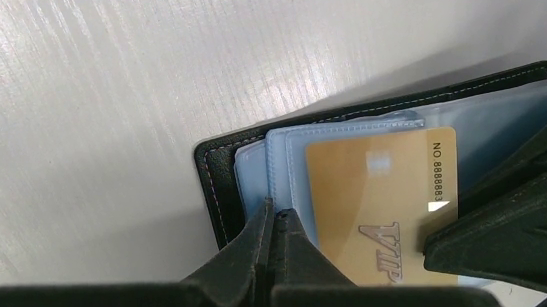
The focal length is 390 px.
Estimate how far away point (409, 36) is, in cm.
16.2
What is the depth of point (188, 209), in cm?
14.0
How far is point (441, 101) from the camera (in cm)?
16.5
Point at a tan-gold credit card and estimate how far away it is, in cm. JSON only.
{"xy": [383, 188], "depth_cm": 14.1}
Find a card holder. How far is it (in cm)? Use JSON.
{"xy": [214, 153], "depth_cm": 13.6}
